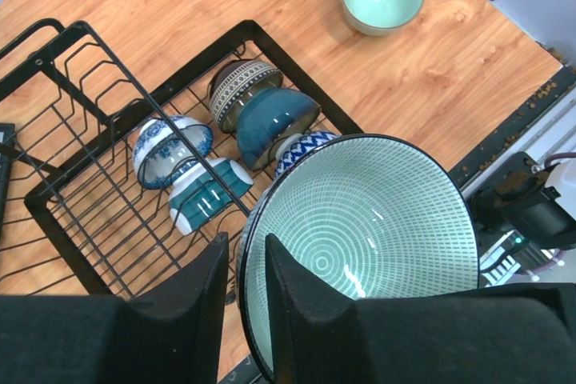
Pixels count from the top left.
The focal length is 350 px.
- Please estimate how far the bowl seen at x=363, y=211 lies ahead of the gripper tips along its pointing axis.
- 21 millimeters
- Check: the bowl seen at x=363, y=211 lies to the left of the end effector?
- no
